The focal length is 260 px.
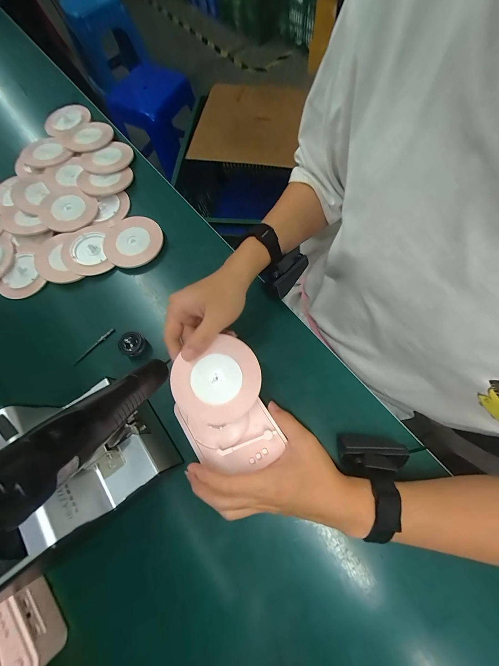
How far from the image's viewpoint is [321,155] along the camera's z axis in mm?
321

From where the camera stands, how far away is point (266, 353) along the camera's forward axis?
0.386 meters

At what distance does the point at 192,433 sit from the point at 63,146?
60.7 centimetres

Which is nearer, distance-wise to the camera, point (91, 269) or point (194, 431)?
point (194, 431)

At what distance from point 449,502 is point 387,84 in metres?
0.372

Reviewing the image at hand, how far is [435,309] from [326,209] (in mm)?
226

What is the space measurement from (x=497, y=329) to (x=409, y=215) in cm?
10.5

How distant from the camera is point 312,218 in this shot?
15.17 inches

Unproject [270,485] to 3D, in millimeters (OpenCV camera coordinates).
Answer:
(21, 153, 260)

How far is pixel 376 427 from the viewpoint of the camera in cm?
33.2

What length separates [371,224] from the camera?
0.763ft

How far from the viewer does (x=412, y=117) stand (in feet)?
0.575

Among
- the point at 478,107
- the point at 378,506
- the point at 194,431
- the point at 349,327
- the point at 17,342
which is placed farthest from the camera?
the point at 17,342

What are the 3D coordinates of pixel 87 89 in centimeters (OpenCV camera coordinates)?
(-81.1, -121.9, 129.7)

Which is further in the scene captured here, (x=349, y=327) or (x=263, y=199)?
(x=263, y=199)

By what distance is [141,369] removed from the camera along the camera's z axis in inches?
11.09

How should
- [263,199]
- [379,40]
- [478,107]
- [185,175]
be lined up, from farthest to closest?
[263,199] > [185,175] > [379,40] > [478,107]

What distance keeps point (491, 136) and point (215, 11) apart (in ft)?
8.577

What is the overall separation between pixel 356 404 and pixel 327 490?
13.0 centimetres

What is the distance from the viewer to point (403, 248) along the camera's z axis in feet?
0.717

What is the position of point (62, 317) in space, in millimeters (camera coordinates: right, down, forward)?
(-305, -25, 423)

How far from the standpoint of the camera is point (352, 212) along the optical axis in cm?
24.6

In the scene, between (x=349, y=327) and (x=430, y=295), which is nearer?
(x=430, y=295)
